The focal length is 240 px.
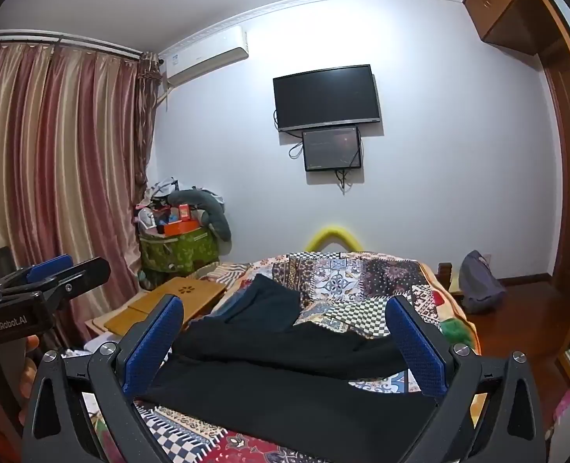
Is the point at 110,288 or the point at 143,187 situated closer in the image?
the point at 110,288

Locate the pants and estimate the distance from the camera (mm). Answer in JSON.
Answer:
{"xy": [290, 394], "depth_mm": 347}

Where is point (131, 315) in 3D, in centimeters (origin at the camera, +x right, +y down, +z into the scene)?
(-62.8, 34.3, 80.2)

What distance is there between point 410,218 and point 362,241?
394mm

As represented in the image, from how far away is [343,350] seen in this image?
50.3 cm

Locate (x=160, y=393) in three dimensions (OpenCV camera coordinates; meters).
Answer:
(-0.234, 0.306, 0.335)

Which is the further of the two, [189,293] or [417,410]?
[189,293]

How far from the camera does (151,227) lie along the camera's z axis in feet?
5.905

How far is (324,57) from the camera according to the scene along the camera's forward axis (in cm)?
145.7

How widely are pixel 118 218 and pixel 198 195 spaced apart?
29.19 inches

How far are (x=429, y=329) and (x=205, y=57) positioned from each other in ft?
7.658

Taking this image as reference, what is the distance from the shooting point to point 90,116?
133.1cm

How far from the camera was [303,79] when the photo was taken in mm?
1489

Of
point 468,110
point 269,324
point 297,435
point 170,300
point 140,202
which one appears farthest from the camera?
point 140,202

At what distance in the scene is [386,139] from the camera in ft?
4.881

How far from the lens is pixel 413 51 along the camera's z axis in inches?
48.29

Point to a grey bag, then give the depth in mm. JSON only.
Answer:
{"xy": [480, 288], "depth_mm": 1188}

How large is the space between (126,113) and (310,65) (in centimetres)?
169.2

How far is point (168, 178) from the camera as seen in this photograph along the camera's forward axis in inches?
83.90
